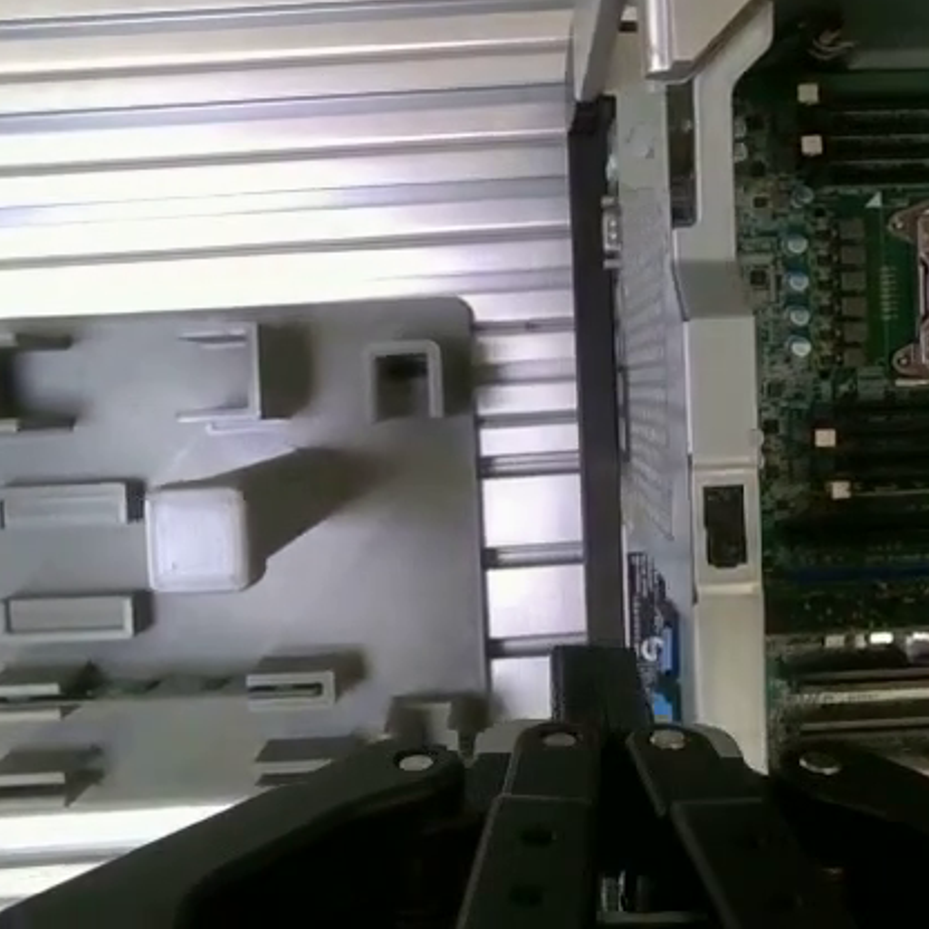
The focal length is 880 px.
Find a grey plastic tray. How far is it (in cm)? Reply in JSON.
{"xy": [228, 583], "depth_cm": 23.3}
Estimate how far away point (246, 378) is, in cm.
36.9
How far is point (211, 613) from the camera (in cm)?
37.0
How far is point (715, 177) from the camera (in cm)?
22.4
